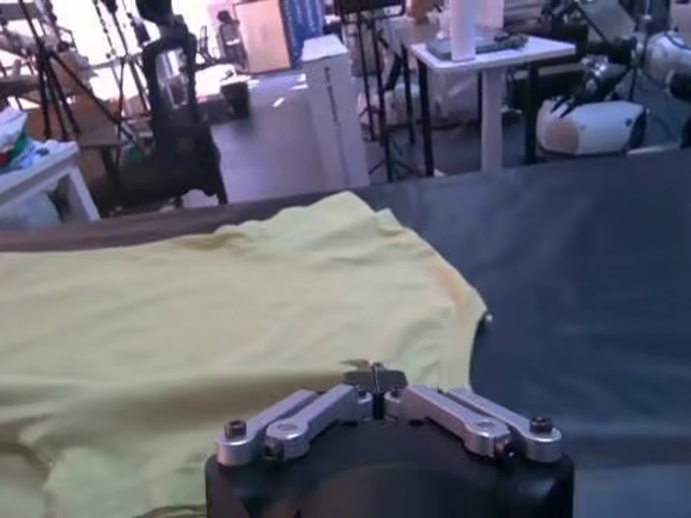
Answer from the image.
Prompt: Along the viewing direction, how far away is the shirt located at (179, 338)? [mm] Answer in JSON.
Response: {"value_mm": 384}

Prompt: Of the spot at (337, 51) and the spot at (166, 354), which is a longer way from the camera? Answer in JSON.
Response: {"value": "spot at (337, 51)"}

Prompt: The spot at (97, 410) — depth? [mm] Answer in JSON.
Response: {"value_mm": 292}

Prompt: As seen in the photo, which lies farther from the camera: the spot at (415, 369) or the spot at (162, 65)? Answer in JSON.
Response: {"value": "spot at (162, 65)"}

